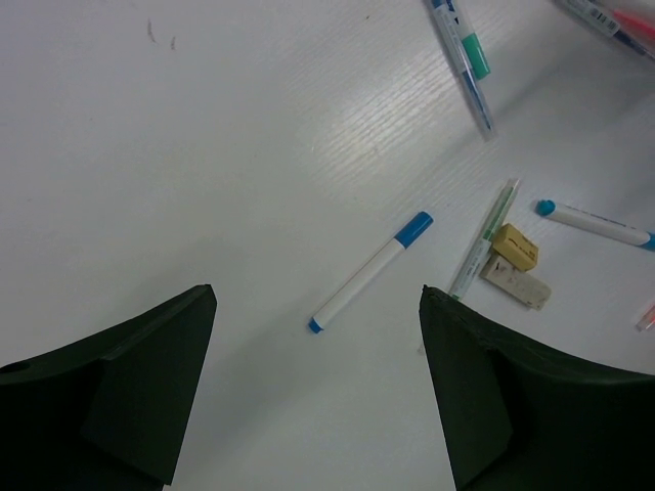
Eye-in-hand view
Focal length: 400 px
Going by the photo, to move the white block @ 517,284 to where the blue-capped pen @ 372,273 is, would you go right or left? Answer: left
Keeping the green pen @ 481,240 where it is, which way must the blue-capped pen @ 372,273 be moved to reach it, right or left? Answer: right
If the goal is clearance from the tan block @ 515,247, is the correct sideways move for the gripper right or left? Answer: left
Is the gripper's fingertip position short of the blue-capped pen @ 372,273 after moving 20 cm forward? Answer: no
